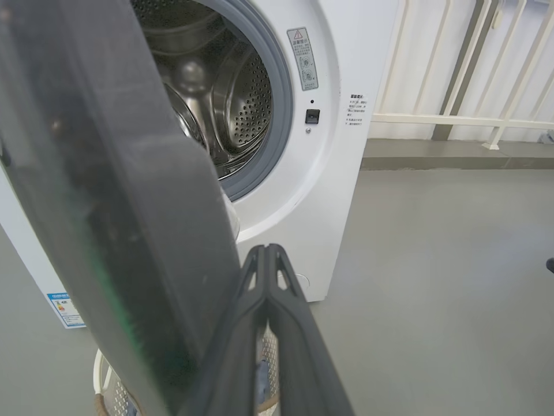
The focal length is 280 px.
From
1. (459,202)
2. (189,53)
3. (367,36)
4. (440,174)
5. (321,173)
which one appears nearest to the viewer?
(367,36)

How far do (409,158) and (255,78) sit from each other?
3.319 feet

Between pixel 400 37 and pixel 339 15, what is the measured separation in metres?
1.085

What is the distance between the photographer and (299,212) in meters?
0.515

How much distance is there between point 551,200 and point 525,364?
978mm

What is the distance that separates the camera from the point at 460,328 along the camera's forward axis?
0.661 metres

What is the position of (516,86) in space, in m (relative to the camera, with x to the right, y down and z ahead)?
(1.185, -0.597, 1.352)

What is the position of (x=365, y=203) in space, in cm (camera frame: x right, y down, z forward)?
(34.2, -1.7, 110.9)

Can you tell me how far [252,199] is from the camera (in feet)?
1.642

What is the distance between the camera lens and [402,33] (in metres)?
1.186

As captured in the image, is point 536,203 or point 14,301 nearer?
point 14,301

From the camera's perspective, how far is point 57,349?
0.560m

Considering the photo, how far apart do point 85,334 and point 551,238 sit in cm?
143.0

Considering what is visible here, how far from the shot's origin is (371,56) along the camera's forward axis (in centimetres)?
38.1

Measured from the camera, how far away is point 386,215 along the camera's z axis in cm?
103.8

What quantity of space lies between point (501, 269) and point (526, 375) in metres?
0.342

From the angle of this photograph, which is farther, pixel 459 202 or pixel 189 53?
pixel 459 202

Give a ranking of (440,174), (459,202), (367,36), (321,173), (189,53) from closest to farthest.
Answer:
1. (367,36)
2. (321,173)
3. (189,53)
4. (459,202)
5. (440,174)

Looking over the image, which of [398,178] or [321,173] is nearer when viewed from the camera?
[321,173]

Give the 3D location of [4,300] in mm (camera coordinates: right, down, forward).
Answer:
(-638, 218, 641)

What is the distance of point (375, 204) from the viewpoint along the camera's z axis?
1.098 meters

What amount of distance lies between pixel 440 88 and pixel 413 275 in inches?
43.31

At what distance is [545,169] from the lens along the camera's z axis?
147.8 cm
